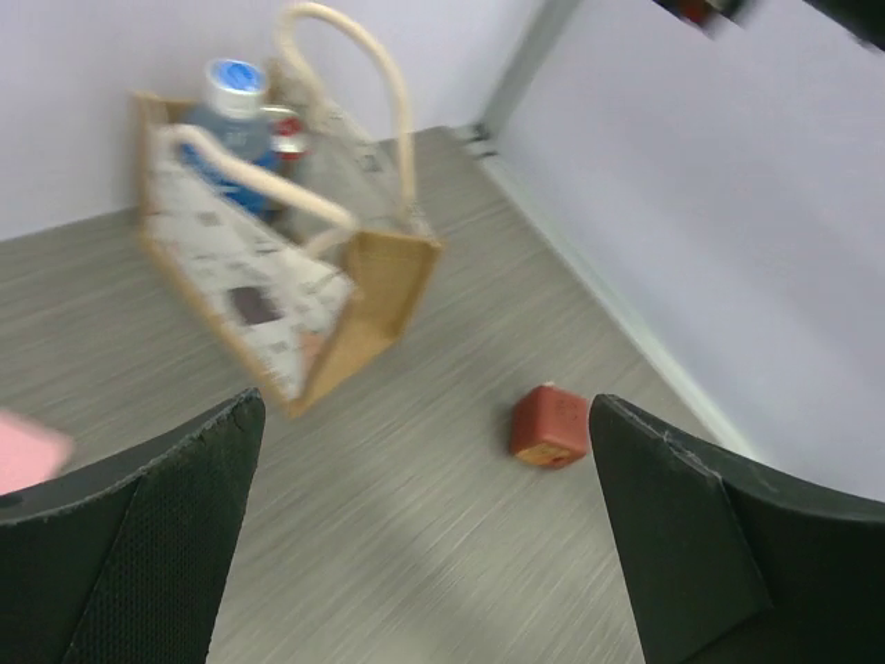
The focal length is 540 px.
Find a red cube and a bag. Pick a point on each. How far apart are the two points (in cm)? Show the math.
Red cube: at (551, 428), depth ~ 47.7 cm
Bag: at (306, 311), depth ~ 38.3 cm
Difference across the image ~ 21.5 cm
Depth difference = 47.7 - 38.3 = 9.4 cm
Straight-line distance = sqrt(difference across the image**2 + depth difference**2) = sqrt(21.5**2 + 9.4**2) = 23.5 cm
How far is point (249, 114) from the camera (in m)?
0.350
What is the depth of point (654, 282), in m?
0.736
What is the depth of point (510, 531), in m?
0.476
